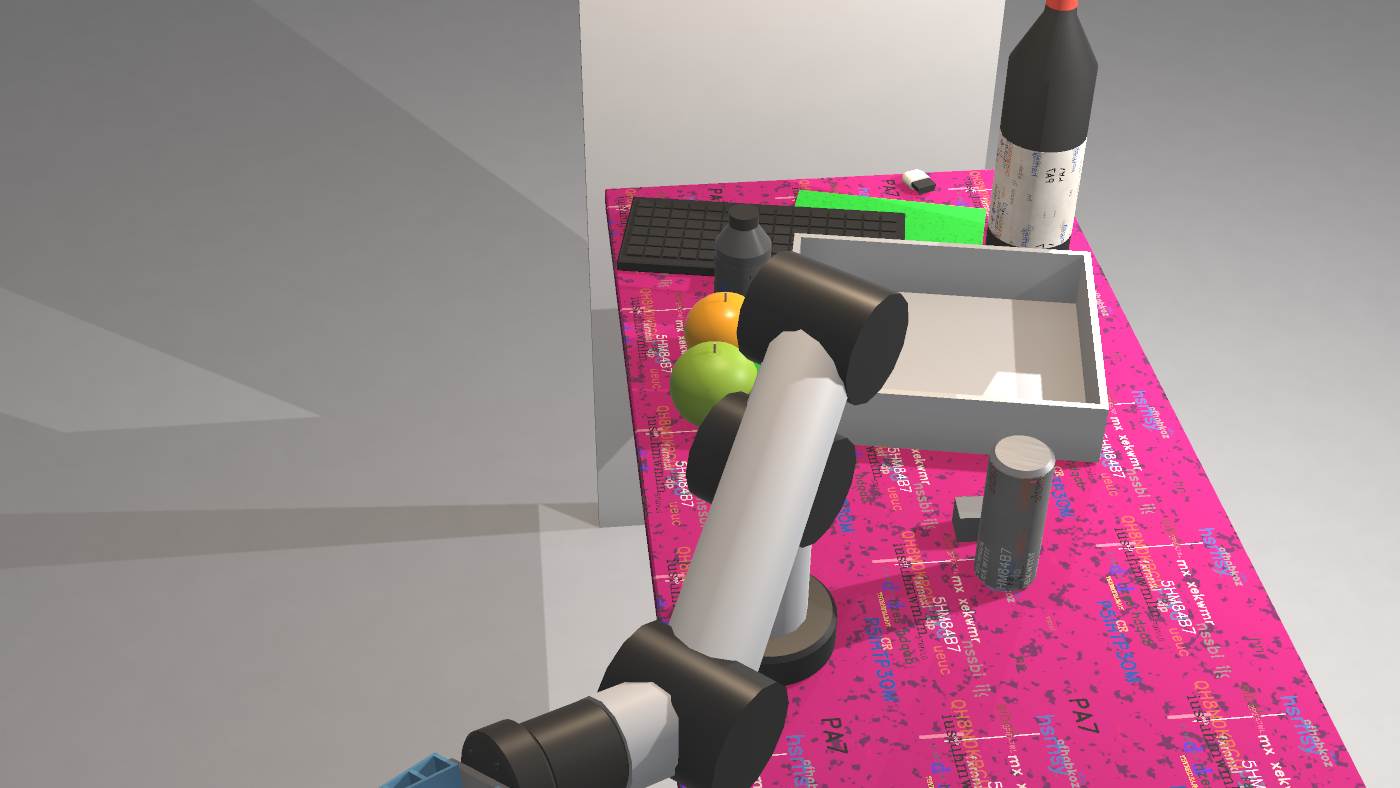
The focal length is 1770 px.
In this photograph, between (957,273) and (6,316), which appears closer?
(957,273)

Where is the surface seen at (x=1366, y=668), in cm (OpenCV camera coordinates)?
(93.7, 38.6, 249.4)

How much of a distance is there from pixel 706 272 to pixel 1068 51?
43.0 centimetres

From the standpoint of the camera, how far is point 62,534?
269.5 cm

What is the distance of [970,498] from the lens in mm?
1555

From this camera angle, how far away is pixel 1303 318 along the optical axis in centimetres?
316.0

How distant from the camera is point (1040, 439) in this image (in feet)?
5.327

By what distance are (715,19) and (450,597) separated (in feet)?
3.073

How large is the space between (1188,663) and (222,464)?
1.809m

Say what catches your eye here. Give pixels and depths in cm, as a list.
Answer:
- plug [918, 181]: 200.6 cm
- bottle [1043, 132]: 176.2 cm

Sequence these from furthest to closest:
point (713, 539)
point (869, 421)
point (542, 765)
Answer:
point (869, 421) > point (713, 539) > point (542, 765)

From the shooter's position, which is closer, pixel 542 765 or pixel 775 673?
pixel 542 765

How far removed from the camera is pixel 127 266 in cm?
326.6

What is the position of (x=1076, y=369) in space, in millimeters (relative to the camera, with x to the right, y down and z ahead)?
(369, -24, 1740)

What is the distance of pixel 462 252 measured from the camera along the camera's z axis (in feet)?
10.860

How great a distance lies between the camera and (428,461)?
2.835 metres

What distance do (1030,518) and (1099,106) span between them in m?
2.491

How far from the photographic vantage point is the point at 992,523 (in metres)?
1.463
